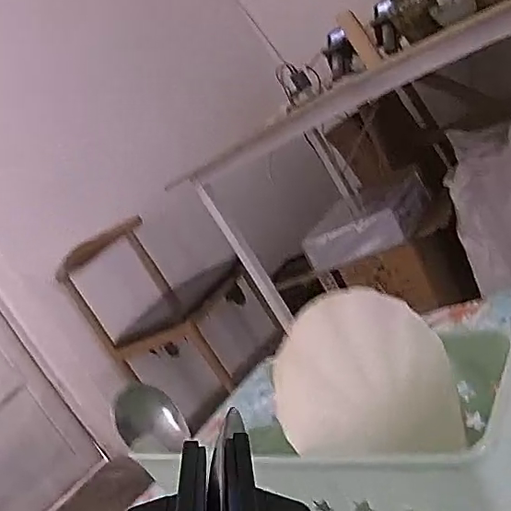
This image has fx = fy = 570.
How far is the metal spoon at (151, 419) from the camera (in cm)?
29.0
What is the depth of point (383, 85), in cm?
94.5
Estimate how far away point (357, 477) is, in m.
0.168
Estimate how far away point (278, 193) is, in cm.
235.3
